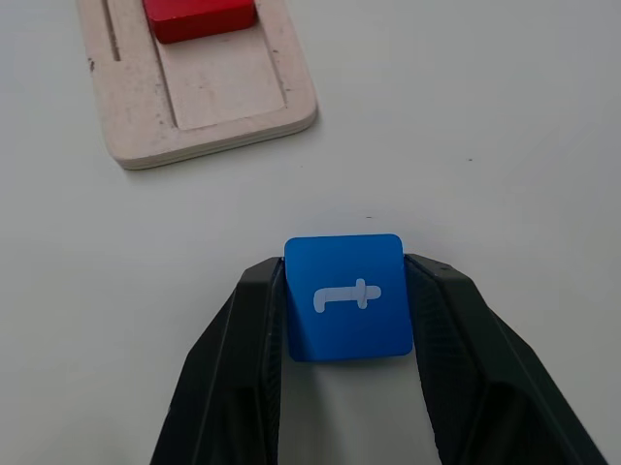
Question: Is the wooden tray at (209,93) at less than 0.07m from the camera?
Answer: nope

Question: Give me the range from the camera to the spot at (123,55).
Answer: about 0.108m

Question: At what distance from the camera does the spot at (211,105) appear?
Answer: about 0.110m

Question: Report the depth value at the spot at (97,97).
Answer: about 0.104m

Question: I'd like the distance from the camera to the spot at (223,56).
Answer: about 0.114m

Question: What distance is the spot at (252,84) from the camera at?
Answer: about 0.113m

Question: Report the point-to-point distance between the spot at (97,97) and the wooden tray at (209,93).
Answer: about 0.030m

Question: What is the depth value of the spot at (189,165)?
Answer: about 0.110m

